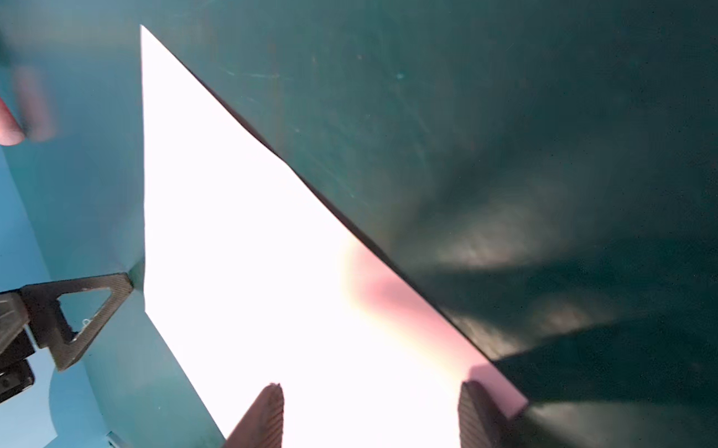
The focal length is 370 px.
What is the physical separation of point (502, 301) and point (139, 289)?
0.279 m

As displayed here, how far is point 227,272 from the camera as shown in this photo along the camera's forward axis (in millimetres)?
172

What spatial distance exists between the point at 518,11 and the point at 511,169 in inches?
1.06

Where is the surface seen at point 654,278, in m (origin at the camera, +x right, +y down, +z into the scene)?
(0.050, 0.008, 0.063)

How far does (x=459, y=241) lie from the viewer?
0.086 meters

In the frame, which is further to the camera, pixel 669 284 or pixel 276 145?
pixel 276 145

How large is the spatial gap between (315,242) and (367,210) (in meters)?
0.027

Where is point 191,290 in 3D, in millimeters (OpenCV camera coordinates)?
(-91, 33, 209)

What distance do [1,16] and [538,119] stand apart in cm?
50.1

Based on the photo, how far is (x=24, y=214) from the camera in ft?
2.165

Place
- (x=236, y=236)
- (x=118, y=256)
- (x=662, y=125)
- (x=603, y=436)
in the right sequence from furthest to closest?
1. (x=118, y=256)
2. (x=236, y=236)
3. (x=603, y=436)
4. (x=662, y=125)

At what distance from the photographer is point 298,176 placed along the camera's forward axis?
0.118m

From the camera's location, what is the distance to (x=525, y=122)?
0.224 feet

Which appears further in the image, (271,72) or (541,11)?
(271,72)

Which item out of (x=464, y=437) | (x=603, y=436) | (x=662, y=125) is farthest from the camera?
(x=464, y=437)

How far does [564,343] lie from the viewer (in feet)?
0.252

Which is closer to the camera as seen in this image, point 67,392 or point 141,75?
point 141,75

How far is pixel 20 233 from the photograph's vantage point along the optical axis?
0.657m

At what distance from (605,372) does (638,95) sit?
49 mm

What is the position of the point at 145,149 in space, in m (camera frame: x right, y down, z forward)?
(-0.111, -0.037, 0.195)

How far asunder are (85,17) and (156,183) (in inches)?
3.79

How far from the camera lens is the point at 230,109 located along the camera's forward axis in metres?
0.131

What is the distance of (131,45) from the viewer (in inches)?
6.71
